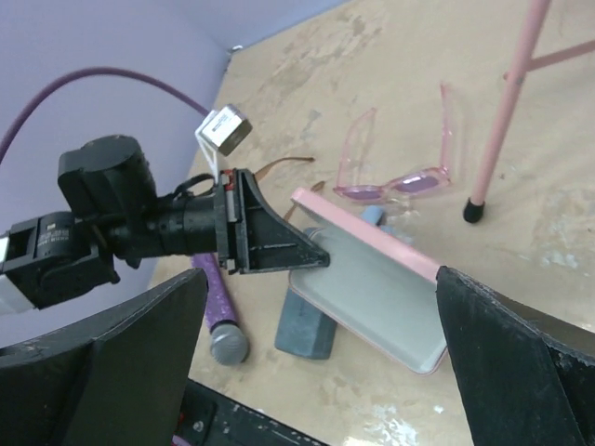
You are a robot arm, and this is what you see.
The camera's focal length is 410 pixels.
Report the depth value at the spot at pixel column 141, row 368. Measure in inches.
3.9 in
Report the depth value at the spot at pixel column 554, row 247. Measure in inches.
14.0 in
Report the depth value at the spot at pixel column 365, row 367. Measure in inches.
17.4 in
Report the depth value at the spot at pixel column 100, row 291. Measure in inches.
32.9 in
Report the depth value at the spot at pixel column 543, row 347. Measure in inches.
2.9 in
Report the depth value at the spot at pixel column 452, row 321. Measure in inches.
5.0 in
